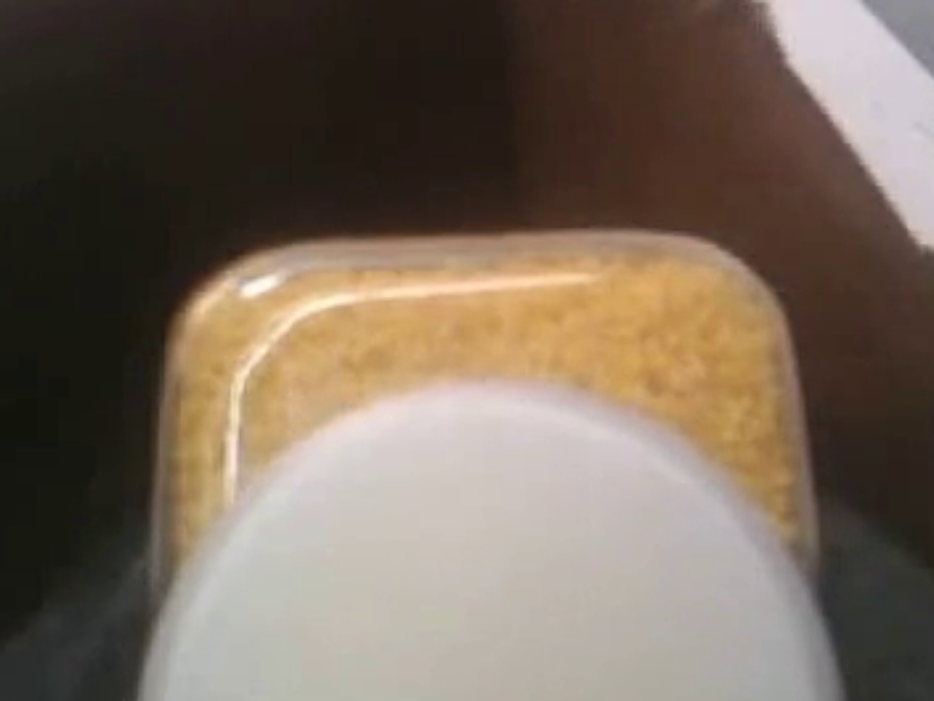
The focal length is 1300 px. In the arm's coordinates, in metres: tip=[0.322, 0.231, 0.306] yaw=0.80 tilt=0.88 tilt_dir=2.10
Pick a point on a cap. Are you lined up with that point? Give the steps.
Cap: at (489, 673)
Going straight down, the gripper lands at: (475, 625)
Offset right in the image ≈ -0.016 m
Offset up in the image ≈ -0.012 m
Image right, in the arm's axes = (cos(yaw), sin(yaw)) = (cos(0.80), sin(0.80)) = (0.697, 0.717)
Image up, in the arm's axes = (-sin(yaw), cos(yaw)) = (-0.717, 0.697)
Move = offset right × image right + offset up × image up = -0.016 × (0.697, 0.717) + (-0.012) × (-0.717, 0.697) = (-0.003, -0.020) m
Target = tip + move = (0.322, 0.231) + (-0.003, -0.020) = (0.319, 0.211) m
Distance to move = √((-0.003)² + (-0.020)²) = 0.02022 m
Lined up (within 0.02 m)? 0.02022 ≥ 0.02, so no
